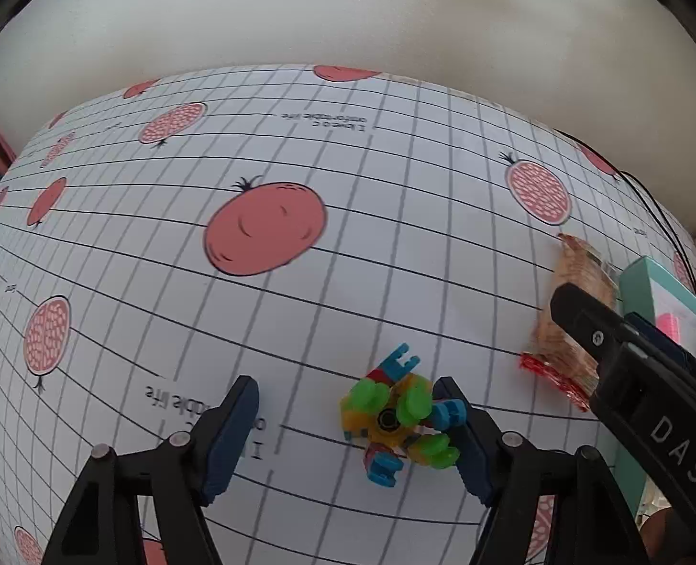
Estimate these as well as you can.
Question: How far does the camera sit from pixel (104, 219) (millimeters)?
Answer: approx. 164 millimetres

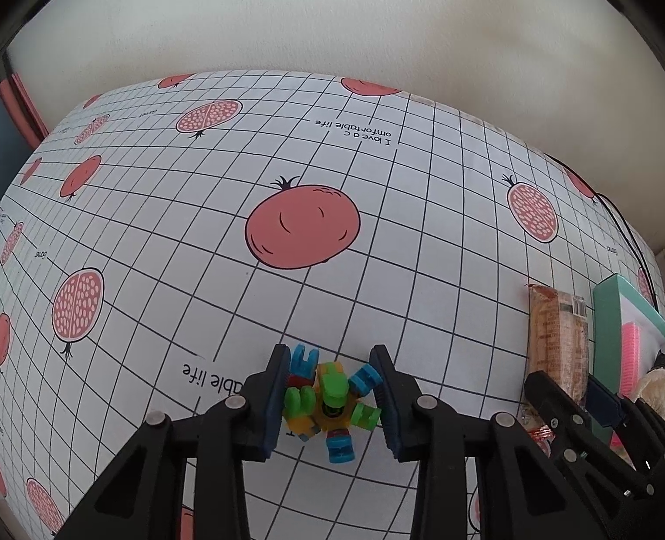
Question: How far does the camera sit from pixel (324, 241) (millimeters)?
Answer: approx. 159 millimetres

